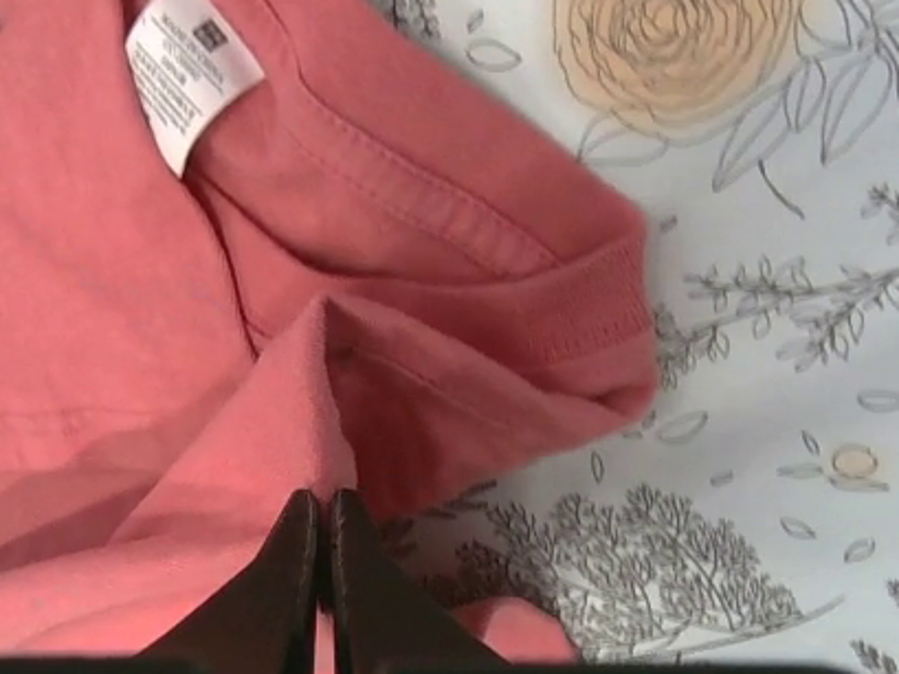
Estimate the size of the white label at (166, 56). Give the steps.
Real size ~ 2.4 cm
Endpoints: (136, 21), (216, 115)
Size in the image = sqrt((216 - 136)**2 + (115 - 21)**2) = 123 px
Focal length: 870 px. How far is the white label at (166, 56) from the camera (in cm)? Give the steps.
Distance from the camera = focal length * real size / size in the image = 870 * 2.4 / 123 = 17.0 cm
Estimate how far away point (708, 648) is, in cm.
20.1
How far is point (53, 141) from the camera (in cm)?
19.9
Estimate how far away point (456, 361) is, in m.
0.172
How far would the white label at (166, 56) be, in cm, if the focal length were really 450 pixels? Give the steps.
Distance from the camera = focal length * real size / size in the image = 450 * 2.4 / 123 = 8.8 cm
